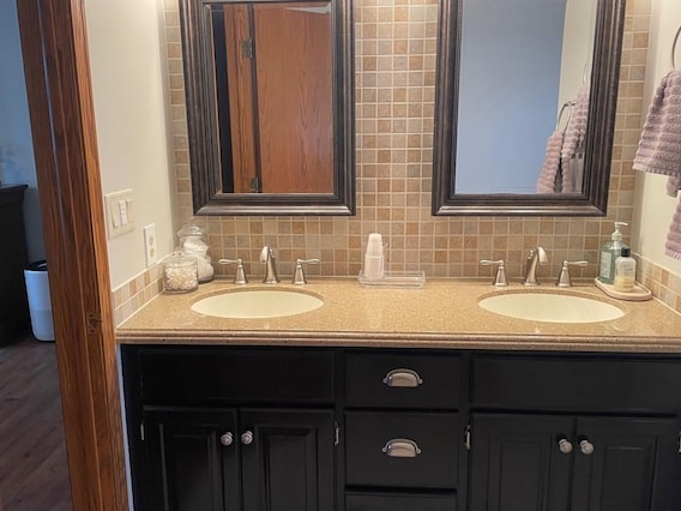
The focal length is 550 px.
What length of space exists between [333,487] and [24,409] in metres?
1.86

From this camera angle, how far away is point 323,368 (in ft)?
5.06

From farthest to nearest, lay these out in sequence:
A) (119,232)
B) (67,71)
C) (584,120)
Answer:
(584,120), (119,232), (67,71)

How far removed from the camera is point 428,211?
77.2 inches

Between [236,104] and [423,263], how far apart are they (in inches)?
34.2

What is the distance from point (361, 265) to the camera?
2017 millimetres

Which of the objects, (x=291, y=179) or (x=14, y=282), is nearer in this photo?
(x=291, y=179)

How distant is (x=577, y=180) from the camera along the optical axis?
1.88 meters

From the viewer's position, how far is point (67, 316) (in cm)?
144

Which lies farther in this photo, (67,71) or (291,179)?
(291,179)

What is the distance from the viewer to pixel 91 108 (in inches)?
54.4

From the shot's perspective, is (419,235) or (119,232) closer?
(119,232)

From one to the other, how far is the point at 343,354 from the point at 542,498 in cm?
69

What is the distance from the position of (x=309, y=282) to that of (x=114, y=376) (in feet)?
2.43

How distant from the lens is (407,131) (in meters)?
1.91

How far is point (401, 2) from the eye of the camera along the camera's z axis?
182cm

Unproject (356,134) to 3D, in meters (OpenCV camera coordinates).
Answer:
(0.06, -0.42, 1.92)

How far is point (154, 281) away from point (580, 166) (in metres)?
1.48

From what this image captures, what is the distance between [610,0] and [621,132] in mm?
420

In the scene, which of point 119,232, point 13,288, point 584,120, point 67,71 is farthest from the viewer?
point 13,288

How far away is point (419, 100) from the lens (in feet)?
6.16

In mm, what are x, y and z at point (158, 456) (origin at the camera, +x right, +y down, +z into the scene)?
(-534, 591, 1629)

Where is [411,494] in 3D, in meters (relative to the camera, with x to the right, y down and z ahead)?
(0.21, 0.69, 1.59)
